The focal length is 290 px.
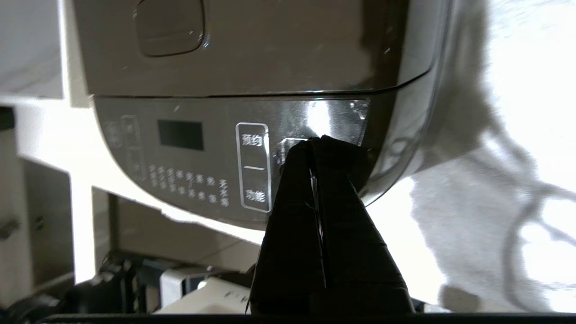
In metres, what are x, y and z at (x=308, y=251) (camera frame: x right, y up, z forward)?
(0.005, -0.024, 0.077)

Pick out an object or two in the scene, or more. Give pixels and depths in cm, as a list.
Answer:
- release button (170, 27): 15.4 cm

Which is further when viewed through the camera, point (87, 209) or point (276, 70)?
point (87, 209)

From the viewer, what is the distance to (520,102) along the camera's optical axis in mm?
227

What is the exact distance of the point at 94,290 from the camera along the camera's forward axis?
519 millimetres

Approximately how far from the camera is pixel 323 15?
111 millimetres

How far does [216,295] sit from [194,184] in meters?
0.297

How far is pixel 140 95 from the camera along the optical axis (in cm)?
18.5

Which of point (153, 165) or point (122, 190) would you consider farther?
point (122, 190)

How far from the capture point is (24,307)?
1.476ft

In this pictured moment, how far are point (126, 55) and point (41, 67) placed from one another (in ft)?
1.904

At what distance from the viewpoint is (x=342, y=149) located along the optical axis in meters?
0.121

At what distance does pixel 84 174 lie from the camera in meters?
0.708

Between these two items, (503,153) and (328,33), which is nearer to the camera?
(328,33)

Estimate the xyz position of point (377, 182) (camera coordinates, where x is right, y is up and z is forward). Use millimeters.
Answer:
(40, -9, 130)

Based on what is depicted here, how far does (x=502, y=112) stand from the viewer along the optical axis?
23.3cm

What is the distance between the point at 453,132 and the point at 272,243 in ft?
0.772

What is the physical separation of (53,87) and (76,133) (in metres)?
0.140
